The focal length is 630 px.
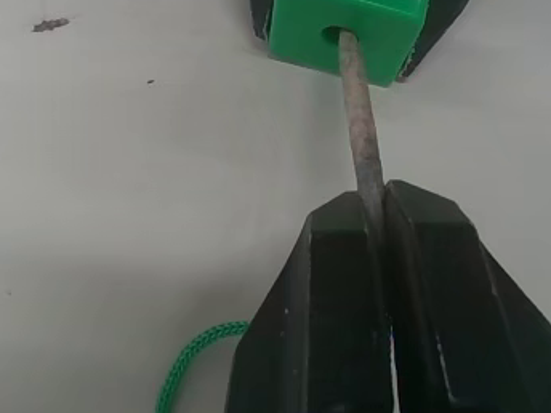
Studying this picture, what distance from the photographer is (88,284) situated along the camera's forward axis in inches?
4.79

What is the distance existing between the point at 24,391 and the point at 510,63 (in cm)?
11.9

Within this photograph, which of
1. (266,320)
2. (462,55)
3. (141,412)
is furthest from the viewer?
(462,55)

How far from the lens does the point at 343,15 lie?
115mm

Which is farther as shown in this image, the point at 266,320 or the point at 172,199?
the point at 172,199

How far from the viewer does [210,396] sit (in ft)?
0.385

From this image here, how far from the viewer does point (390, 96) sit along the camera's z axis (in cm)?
13.5

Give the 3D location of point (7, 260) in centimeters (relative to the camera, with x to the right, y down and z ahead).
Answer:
(-5.0, 1.0, 12.2)

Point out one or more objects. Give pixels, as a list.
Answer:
- green cord [164,408]

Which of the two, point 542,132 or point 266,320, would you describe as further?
point 542,132

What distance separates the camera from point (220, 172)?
0.129 m

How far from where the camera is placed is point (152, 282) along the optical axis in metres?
0.122

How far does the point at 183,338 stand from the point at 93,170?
0.038 m

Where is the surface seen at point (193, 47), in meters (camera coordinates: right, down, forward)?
(-0.018, -0.035, 0.137)

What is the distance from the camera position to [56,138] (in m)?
0.130

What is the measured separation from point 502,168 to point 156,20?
0.270 feet

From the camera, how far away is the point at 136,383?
0.117m
